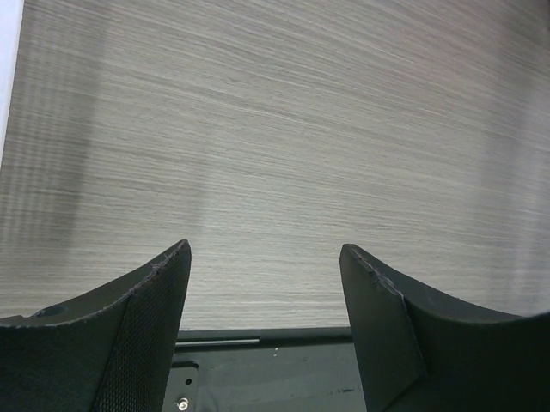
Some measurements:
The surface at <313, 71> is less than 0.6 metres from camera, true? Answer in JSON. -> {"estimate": true}
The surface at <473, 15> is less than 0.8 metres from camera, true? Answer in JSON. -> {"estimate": true}
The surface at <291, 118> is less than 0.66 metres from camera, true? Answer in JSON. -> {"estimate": true}
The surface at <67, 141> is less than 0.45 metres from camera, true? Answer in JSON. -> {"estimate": true}
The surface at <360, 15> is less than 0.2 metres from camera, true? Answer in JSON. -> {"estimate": false}
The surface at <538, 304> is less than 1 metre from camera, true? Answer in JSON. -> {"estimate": true}
